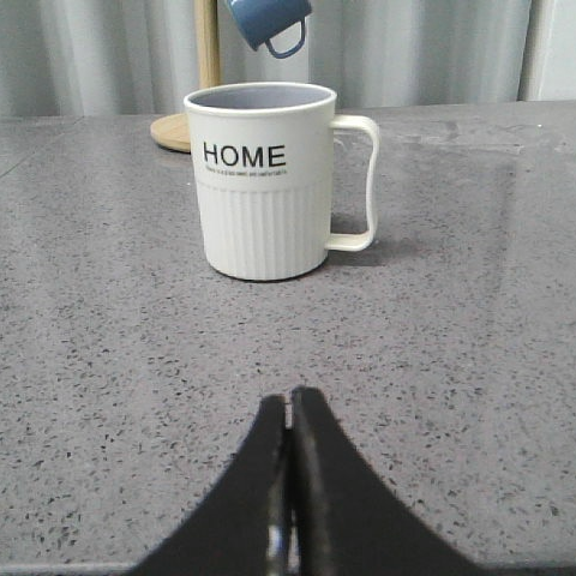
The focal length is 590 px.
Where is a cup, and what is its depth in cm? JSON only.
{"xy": [265, 180], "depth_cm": 31.0}
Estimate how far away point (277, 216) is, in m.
0.320
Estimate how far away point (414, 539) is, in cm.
6.7
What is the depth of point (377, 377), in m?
0.258
